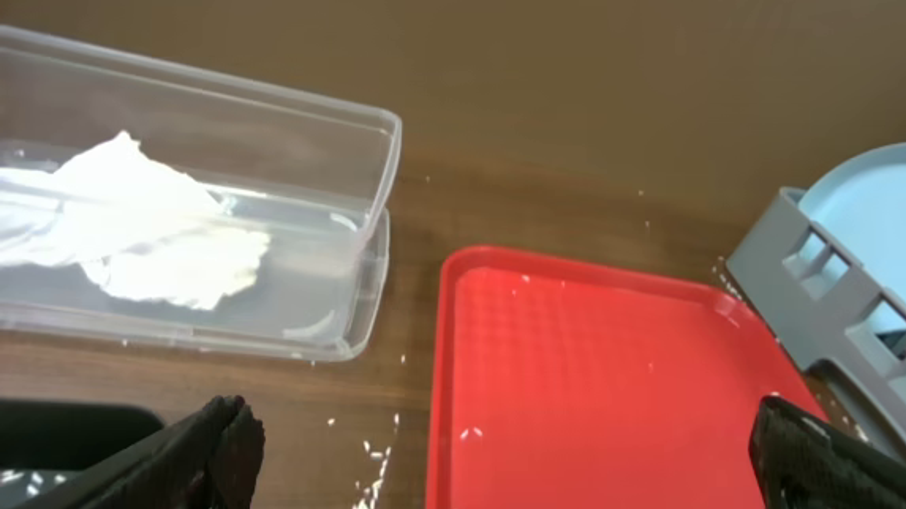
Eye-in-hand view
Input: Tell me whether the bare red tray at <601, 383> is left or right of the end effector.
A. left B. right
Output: B
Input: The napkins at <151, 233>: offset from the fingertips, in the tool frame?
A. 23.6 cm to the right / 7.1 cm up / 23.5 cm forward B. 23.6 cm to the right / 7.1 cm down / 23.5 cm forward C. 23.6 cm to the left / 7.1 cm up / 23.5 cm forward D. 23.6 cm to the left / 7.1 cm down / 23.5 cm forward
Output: D
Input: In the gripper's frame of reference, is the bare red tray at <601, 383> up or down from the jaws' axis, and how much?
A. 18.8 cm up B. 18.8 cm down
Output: B
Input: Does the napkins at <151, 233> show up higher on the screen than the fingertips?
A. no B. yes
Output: B
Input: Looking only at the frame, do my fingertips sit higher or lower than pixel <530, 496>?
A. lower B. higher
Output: B
